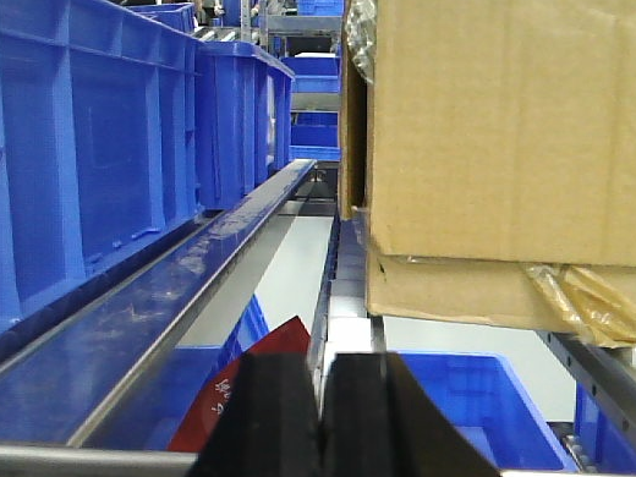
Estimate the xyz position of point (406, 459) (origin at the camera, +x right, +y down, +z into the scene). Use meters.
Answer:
(0.012, 0.029, 0.081)

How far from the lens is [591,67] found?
275mm

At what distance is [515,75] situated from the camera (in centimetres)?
27.9

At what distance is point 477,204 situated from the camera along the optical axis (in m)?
0.293

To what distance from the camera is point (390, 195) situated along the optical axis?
0.297 meters

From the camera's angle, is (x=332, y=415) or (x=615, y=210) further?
(x=615, y=210)

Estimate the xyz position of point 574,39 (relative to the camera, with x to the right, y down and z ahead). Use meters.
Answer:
(0.114, -0.089, 0.273)

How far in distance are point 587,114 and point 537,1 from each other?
0.181 feet

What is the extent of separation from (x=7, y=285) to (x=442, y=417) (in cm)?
24.3

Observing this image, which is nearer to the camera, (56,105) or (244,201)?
(56,105)

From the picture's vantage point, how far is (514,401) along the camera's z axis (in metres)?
0.994

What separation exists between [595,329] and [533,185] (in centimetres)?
7.9

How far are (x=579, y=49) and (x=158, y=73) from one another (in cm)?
31.2

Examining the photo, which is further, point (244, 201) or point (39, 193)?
point (244, 201)

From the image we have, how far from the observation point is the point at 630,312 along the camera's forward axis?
0.300m

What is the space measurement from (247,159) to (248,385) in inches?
24.50

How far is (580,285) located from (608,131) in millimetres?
75

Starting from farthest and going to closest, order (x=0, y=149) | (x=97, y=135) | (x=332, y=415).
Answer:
(x=97, y=135) → (x=0, y=149) → (x=332, y=415)

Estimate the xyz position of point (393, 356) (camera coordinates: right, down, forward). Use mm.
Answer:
(14, 22, 111)

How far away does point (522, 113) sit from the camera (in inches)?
11.13

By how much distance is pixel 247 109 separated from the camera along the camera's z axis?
0.683m

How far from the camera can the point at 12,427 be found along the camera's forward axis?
19.9cm

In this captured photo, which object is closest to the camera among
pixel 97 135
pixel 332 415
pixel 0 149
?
pixel 332 415
